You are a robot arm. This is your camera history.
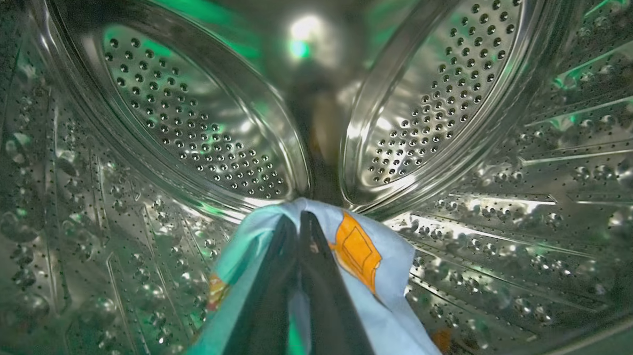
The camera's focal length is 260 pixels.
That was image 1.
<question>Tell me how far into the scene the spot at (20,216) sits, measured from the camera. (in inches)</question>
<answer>About 7 inches.</answer>
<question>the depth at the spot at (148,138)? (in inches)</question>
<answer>About 12 inches.</answer>
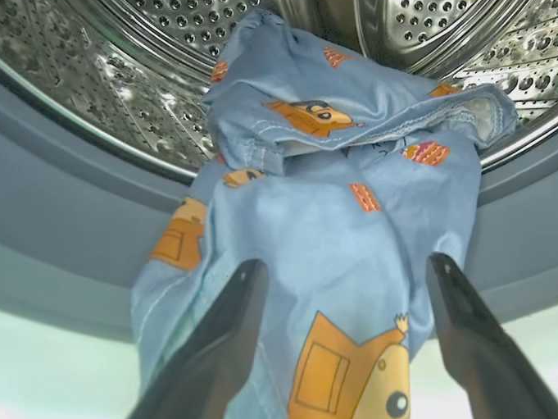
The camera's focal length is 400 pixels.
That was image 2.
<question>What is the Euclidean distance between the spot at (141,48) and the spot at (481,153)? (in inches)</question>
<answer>About 14 inches.</answer>
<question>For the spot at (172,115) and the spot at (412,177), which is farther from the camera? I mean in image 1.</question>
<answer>The spot at (412,177).</answer>
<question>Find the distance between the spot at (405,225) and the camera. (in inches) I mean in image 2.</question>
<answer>About 6 inches.</answer>
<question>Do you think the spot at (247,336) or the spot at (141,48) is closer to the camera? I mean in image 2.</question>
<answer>The spot at (247,336).</answer>
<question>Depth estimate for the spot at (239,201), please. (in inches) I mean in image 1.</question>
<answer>About 16 inches.</answer>
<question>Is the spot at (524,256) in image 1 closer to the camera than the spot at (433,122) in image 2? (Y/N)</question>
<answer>N.</answer>
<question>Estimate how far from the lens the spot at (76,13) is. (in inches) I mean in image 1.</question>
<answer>About 8 inches.</answer>
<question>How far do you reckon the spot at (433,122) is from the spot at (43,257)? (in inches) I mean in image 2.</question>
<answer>About 7 inches.</answer>
